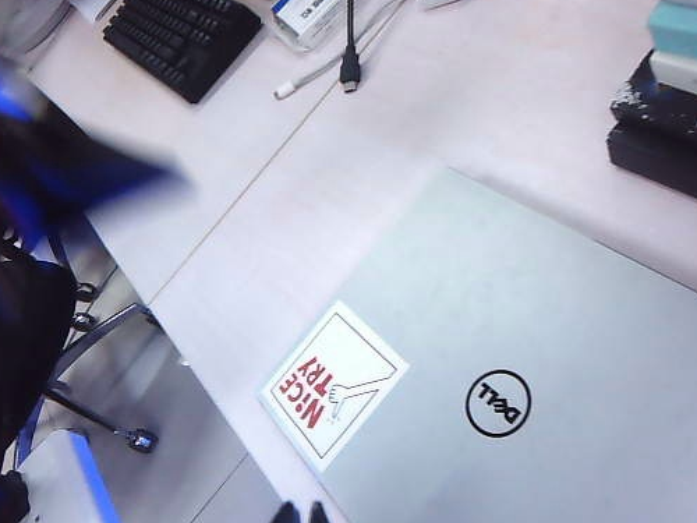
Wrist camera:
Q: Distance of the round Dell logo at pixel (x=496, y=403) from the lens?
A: 0.37 meters
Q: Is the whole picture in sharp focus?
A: No, the dark blue shape on the left is blurred.
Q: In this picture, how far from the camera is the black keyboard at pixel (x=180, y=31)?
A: 0.84 meters
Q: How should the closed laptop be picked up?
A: Hold it firmly by its edges and keep it level.
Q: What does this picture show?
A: A closed silver Dell laptop with a sticker on its lid lies on a pale desk, with a black keyboard, cables and some stacked items nearby and chair legs on the floor beside it.
